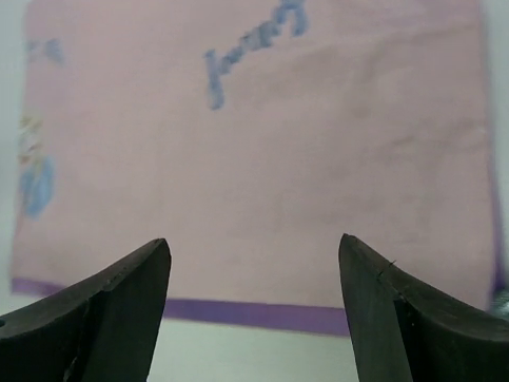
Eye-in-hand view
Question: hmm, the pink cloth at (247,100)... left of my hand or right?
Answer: Left

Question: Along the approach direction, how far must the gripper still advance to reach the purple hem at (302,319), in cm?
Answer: ~4.9cm

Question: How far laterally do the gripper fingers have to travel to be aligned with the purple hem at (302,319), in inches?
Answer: Right by 1.3in

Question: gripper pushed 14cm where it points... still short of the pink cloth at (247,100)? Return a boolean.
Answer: True

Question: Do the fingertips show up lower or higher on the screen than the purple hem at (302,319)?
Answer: Higher

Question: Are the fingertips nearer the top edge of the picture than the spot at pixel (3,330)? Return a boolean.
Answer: True

